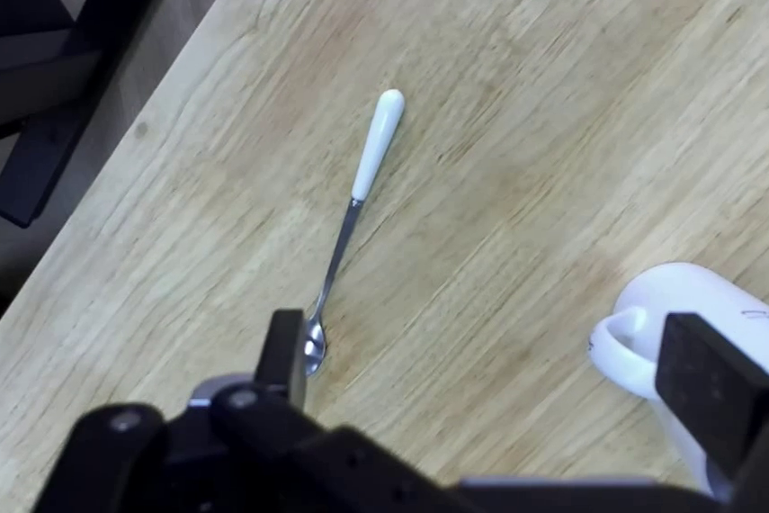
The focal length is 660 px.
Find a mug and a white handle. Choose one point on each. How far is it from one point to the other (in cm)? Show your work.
Mug: at (676, 286), depth ≈ 34.9 cm
White handle: at (388, 108), depth ≈ 34.0 cm
Offset across the image ≈ 17.8 cm
Depth offset = 34.9 - 34.0 = 0.9 cm
Total distance = √(offset across the image² + depth offset²) = √(17.8² + 0.9²) = 17.8 cm
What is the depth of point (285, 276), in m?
0.38
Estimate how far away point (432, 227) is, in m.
0.37
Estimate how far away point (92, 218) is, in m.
0.37
